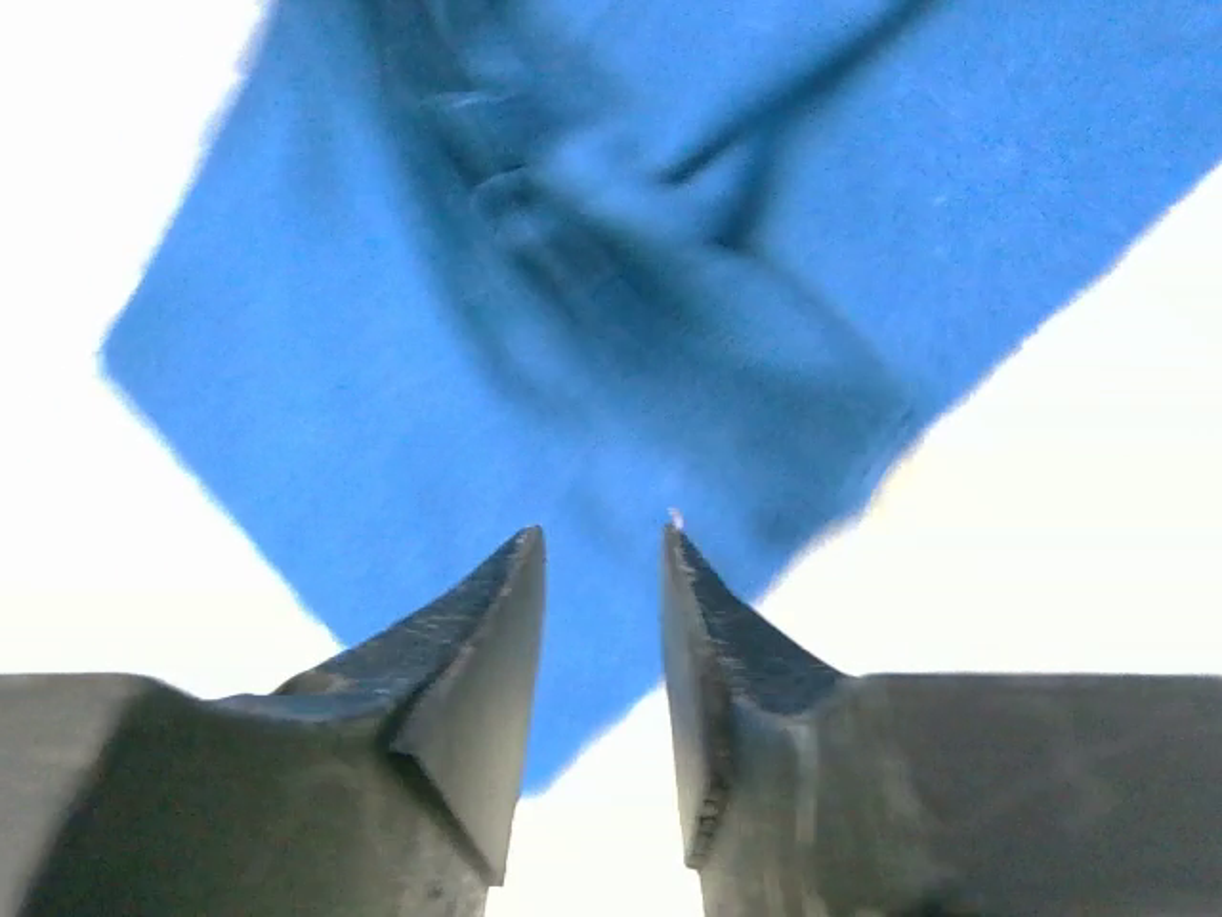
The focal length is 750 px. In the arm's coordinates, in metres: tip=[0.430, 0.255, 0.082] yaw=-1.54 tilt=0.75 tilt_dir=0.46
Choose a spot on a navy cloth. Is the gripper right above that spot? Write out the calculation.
Navy cloth: pixel (569, 266)
Where the gripper would land: (681, 487)
Gap right in the picture ≈ -0.029 m
Gap up in the picture ≈ 0.056 m
Picture right, in the arm's axes = (cos(yaw), sin(yaw)) = (cos(-1.54), sin(-1.54)) = (0.031, -1.000)
Picture up, in the arm's axes = (-sin(yaw), cos(yaw)) = (1.000, 0.031)
Move = gap right × picture right + gap up × picture up = -0.029 × (0.031, -1.000) + 0.056 × (1.000, 0.031) = (0.055, 0.031) m
Goal = tip + move = (0.430, 0.255) + (0.055, 0.031) = (0.485, 0.286) m
Length of the move = √(0.055² + 0.031²) = 0.063 m
Lined up (within 0.02 m)? 0.063 ≥ 0.02, so no
